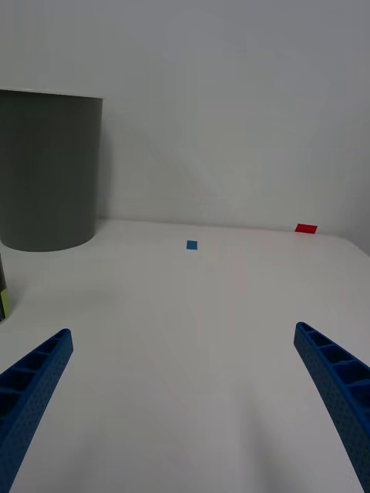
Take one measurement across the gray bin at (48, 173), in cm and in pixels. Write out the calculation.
True size ≈ 24.2 cm
Opposite edges: (51, 94), (51, 251)
Size in the image = 251 − 94 = 157 px
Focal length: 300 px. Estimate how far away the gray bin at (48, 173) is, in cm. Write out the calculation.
Depth = focal length × true size ÷ size in the image = 300 × 24.2 ÷ 157 = 46.2 cm
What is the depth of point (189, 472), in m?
0.205
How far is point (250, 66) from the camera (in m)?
0.513
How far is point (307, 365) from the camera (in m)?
0.136
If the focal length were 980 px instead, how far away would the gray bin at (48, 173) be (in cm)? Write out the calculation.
Depth = focal length × true size ÷ size in the image = 980 × 24.2 ÷ 157 = 151.1 cm
